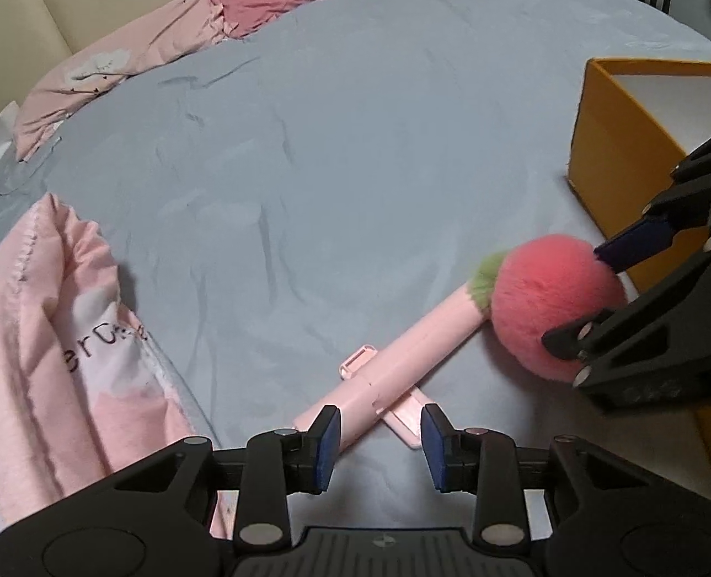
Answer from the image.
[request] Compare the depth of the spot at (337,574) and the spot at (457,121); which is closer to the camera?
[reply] The spot at (337,574)
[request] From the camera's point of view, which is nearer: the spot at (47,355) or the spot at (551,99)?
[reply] The spot at (47,355)
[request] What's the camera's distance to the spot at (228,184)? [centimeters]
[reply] Around 41.3 cm
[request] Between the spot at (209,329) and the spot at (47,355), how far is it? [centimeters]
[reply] Around 13.8 cm
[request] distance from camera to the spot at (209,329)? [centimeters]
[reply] Around 31.3 cm
